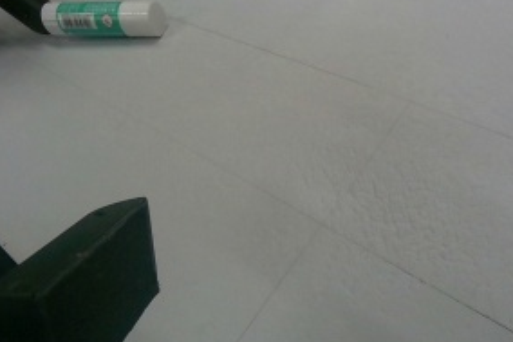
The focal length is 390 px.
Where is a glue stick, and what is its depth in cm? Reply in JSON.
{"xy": [94, 19], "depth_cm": 30.0}
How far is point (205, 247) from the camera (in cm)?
20.6
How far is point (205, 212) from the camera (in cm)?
21.7
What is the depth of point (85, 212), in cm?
23.0
